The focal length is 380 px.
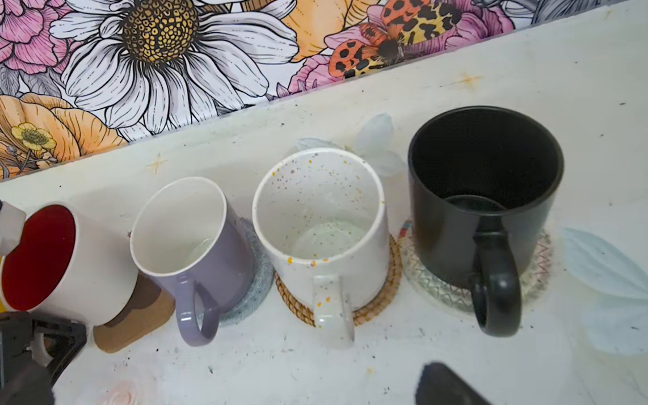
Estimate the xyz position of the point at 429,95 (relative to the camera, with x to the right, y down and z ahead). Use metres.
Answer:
(0.108, -0.110, 0.443)

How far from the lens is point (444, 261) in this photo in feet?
0.99

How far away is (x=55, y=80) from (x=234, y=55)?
0.25 metres

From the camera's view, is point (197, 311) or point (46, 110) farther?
point (46, 110)

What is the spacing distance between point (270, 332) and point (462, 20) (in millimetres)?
394

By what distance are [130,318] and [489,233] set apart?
313mm

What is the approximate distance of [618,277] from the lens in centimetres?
31.6

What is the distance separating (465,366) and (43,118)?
578 millimetres

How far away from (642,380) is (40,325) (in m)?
0.39

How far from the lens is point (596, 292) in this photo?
0.31 meters

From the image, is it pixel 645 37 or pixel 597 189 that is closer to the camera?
pixel 597 189

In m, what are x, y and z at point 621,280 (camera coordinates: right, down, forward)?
(0.191, 0.046, 0.315)

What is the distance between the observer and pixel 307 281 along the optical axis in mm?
259

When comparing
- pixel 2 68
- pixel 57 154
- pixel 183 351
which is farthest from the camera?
pixel 57 154

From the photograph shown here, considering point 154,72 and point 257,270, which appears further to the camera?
point 154,72

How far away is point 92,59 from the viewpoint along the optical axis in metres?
0.42

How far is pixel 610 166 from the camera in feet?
1.19

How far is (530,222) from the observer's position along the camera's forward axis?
250 mm

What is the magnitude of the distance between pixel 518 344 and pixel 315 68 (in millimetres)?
345

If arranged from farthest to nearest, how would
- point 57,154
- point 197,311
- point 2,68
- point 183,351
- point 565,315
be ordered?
point 57,154
point 2,68
point 183,351
point 565,315
point 197,311

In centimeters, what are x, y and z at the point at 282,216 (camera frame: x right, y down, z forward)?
(-3.7, 1.1, 31.6)

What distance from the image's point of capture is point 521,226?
250 millimetres

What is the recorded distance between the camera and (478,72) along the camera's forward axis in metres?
0.45
